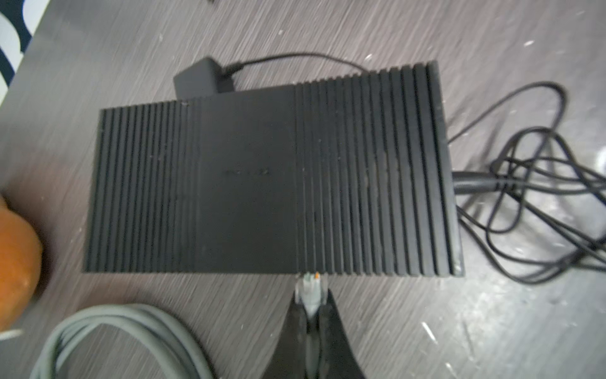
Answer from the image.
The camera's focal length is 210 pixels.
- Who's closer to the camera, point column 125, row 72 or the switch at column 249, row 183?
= switch at column 249, row 183
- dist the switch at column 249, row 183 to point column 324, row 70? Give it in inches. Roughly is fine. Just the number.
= 4
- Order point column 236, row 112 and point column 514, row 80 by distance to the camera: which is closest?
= point column 236, row 112
